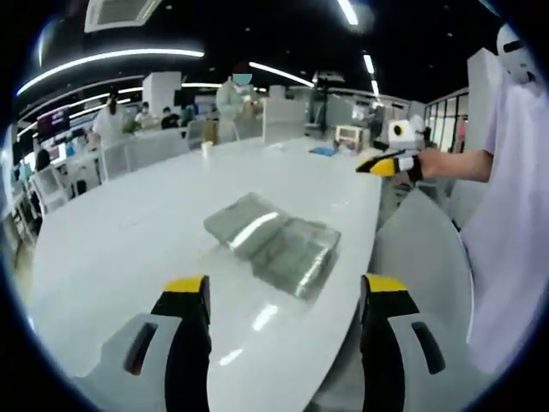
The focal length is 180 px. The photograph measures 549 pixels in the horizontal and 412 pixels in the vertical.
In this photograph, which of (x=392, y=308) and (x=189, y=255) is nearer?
(x=392, y=308)

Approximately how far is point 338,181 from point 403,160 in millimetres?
479

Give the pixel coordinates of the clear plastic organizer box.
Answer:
[274, 244]

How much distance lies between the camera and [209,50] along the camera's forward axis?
2.968 meters

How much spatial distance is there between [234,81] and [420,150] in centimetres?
174.1

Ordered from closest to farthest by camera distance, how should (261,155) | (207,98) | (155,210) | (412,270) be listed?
(412,270)
(155,210)
(261,155)
(207,98)

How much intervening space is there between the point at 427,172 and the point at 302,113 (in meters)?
1.601

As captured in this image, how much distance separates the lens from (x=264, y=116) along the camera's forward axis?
47.56 inches

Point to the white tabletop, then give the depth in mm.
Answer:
(129, 223), 400 mm

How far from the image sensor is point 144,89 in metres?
3.498

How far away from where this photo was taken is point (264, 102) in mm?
1166

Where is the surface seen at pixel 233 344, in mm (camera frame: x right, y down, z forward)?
(-67, 205, 189)

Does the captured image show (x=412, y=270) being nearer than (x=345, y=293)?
Yes

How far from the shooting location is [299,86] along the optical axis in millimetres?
4772

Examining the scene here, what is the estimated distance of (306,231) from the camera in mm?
376

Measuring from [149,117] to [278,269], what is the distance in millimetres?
4222

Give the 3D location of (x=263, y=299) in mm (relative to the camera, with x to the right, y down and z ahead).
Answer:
(-29, 165, 268)

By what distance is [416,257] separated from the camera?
0.774ft

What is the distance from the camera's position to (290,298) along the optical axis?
0.272 meters
